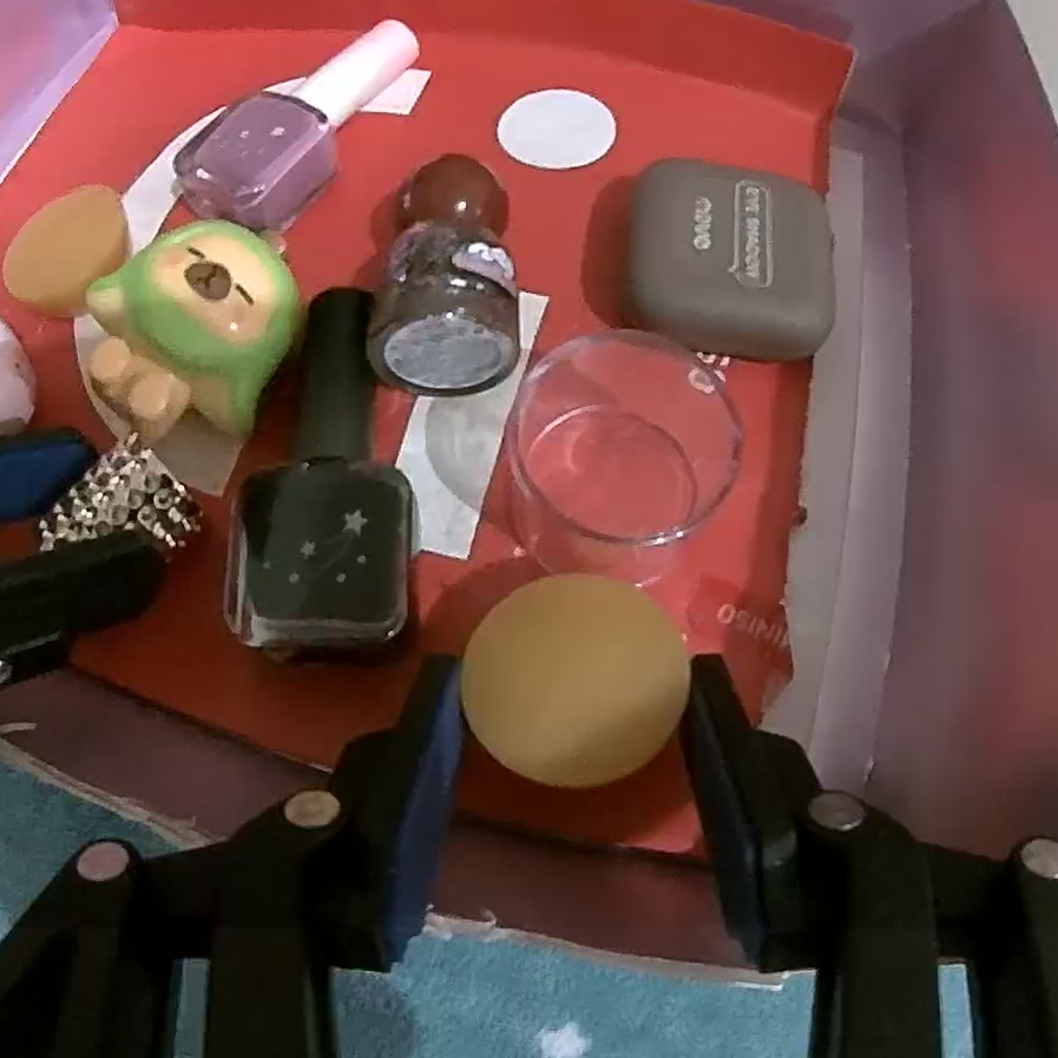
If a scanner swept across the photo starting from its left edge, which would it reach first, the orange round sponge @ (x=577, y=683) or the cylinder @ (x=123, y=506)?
the cylinder
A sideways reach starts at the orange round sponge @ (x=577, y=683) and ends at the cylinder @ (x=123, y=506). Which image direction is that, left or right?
left
